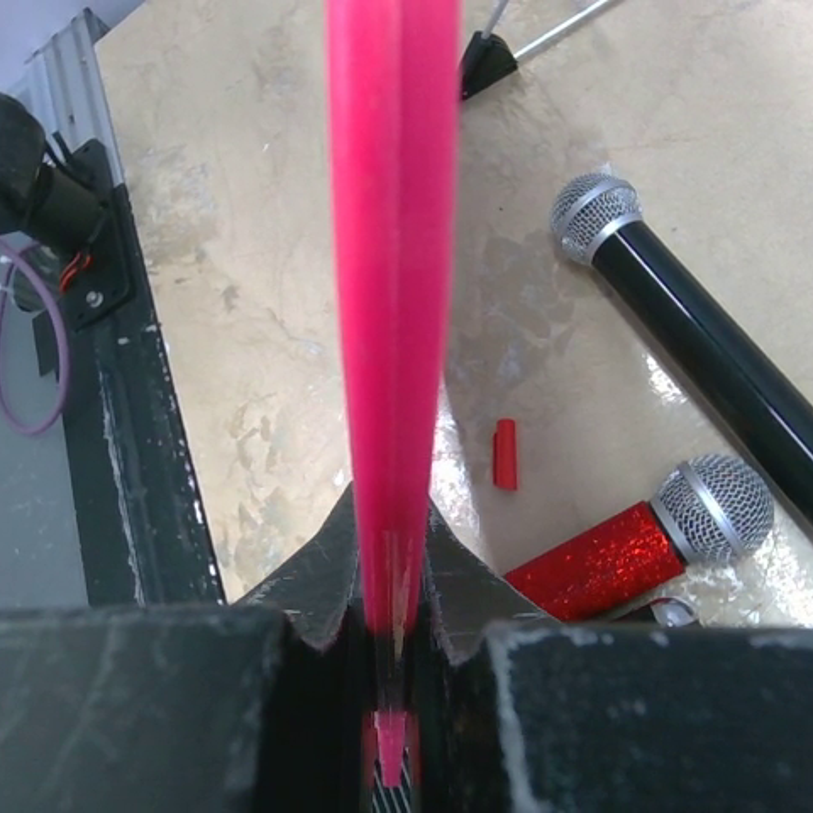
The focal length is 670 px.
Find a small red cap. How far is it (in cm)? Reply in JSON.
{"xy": [505, 453], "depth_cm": 38.1}
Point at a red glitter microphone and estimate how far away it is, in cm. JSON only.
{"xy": [605, 563], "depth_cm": 31.7}
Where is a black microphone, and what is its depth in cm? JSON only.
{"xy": [732, 390], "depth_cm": 31.9}
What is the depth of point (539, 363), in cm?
39.3
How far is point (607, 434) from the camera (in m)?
0.366
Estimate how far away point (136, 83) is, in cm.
64.6
